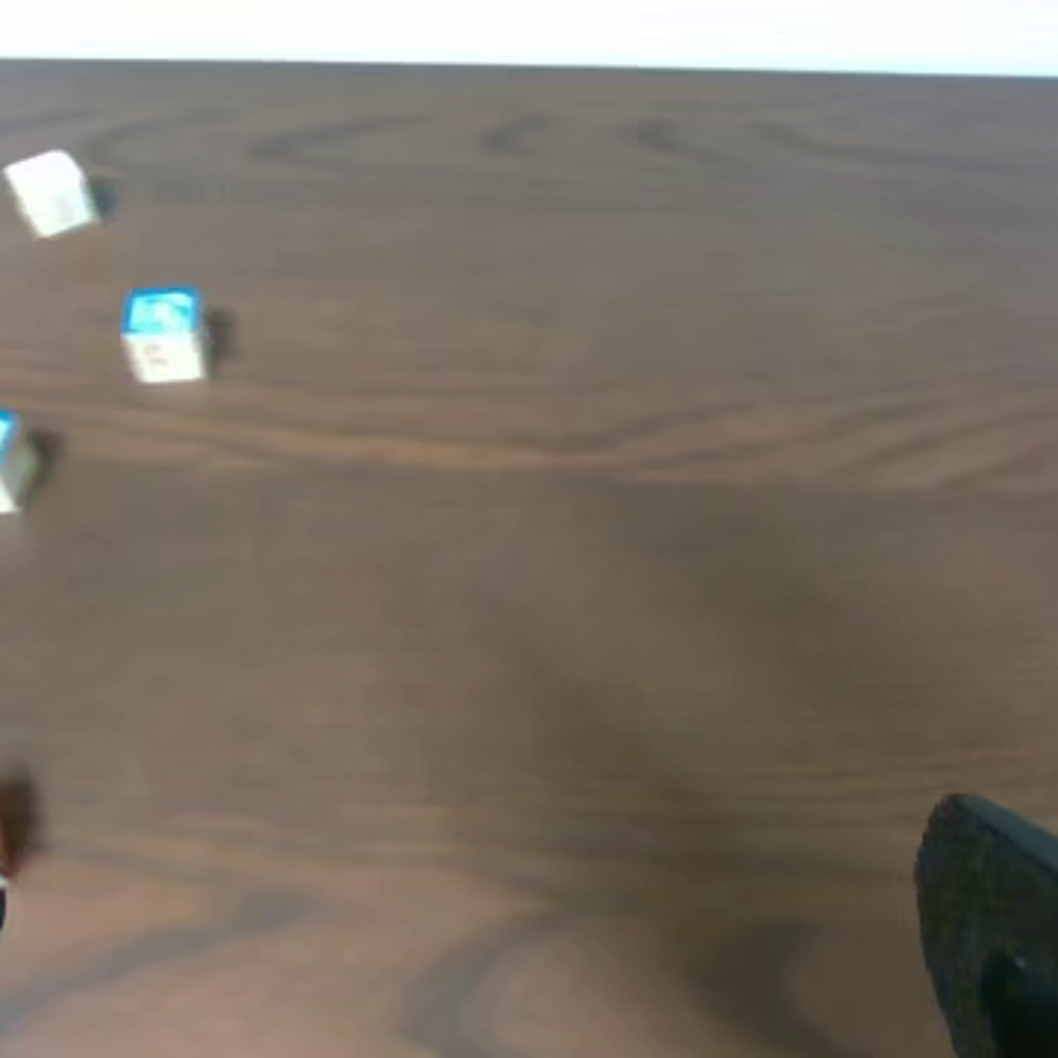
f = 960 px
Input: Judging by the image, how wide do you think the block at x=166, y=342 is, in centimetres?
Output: about 3.5 centimetres
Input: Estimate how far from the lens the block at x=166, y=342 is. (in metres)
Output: about 0.426 metres
